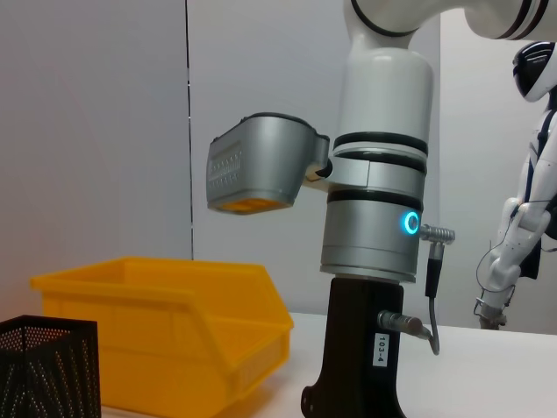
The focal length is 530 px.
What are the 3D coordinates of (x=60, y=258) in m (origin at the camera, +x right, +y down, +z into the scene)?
(-0.248, 0.057, 0.610)

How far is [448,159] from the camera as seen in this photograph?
8.080ft

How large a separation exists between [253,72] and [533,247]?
4.366 feet

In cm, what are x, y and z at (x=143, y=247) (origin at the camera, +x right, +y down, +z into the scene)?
(-19.4, 5.6, 76.7)

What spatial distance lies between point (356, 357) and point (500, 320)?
169.7 cm

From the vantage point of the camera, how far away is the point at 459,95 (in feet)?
7.997

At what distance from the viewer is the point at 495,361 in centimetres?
61.1

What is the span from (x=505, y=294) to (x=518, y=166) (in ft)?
2.507

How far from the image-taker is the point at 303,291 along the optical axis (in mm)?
849

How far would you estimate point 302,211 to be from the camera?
33.30 inches

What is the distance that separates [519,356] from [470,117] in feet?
6.496

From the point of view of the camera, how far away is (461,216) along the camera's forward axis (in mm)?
2452

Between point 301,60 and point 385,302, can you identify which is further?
point 301,60

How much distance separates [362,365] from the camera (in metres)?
0.362

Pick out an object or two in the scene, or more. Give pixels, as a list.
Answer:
- mesh pen holder [42,371]

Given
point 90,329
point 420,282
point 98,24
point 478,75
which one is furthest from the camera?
point 478,75

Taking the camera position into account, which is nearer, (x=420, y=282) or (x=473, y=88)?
(x=420, y=282)

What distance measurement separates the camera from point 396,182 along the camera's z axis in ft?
1.223
